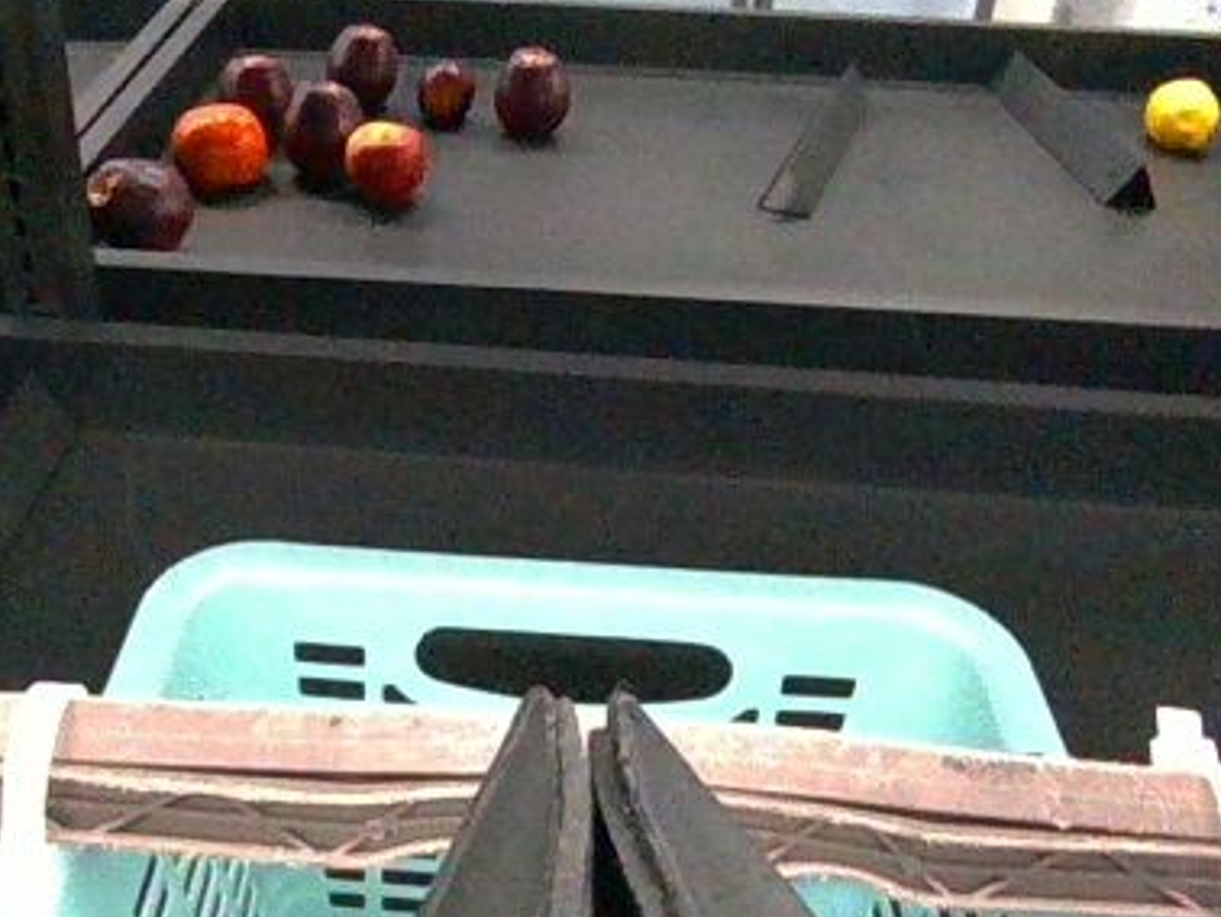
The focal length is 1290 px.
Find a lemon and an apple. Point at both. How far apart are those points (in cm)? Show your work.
Lemon: pixel (1183, 117), depth ~ 128.7 cm
Apple: pixel (386, 153), depth ~ 113.3 cm
Offset in the image plane ~ 79.7 cm
Depth offset = 128.7 - 113.3 = 15.4 cm
Total distance = sqrt(offset in the image plane**2 + depth offset**2) = sqrt(79.7**2 + 15.4**2) = 81.2 cm
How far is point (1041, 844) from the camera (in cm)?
21.2
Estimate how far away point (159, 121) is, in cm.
127.3
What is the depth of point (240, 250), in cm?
109.4
